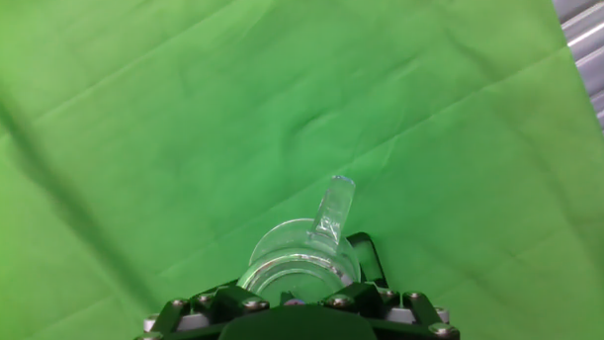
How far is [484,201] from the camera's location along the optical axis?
0.454m

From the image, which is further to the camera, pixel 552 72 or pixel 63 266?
pixel 63 266

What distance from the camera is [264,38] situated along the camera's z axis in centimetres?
39.5

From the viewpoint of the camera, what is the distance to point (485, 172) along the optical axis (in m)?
0.445

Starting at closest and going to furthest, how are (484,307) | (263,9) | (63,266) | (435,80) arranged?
(263,9) < (435,80) < (63,266) < (484,307)

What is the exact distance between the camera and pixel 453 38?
40.5cm

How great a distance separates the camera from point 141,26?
386mm

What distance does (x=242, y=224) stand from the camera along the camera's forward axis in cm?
44.5

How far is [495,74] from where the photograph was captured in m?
0.416

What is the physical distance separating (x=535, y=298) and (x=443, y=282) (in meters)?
0.107

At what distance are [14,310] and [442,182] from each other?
0.450 metres

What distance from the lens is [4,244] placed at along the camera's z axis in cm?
43.4

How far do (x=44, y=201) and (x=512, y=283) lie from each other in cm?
47.9

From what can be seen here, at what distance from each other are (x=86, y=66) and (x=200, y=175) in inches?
5.36

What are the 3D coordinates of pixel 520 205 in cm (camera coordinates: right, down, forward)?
(22.3, 3.6, 45.7)

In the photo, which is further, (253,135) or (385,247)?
(385,247)

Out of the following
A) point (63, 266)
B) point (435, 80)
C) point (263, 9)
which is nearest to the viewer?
point (263, 9)

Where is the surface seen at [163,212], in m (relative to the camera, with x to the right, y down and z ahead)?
(-0.134, 0.041, 0.435)

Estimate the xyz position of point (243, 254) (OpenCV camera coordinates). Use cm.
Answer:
(-5.9, 8.6, 45.4)

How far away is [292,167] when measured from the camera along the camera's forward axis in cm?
43.1

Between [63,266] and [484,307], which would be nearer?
[63,266]

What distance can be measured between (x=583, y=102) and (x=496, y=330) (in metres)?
0.260

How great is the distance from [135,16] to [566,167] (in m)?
0.430
